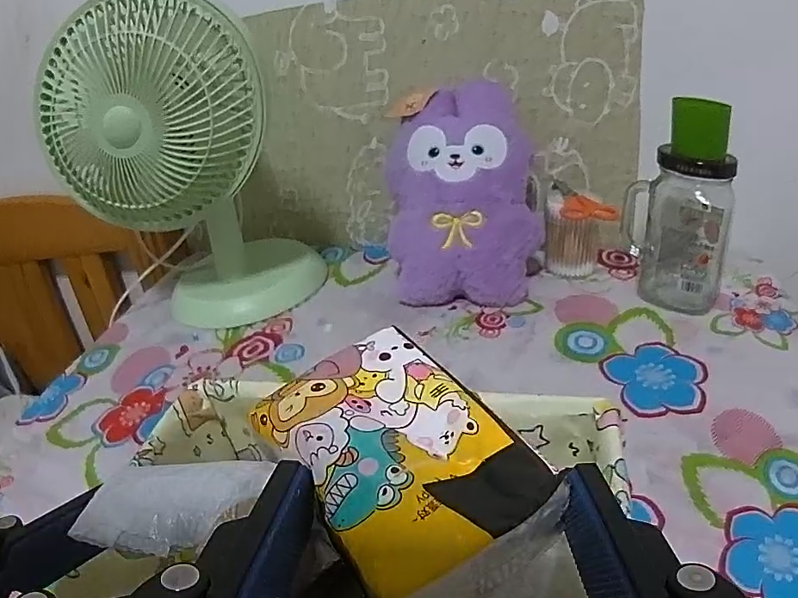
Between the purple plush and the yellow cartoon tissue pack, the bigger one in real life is the purple plush.
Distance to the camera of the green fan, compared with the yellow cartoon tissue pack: farther.
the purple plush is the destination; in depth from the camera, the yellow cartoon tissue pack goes farther
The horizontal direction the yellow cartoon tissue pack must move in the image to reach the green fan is left.
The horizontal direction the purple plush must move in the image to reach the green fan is left.
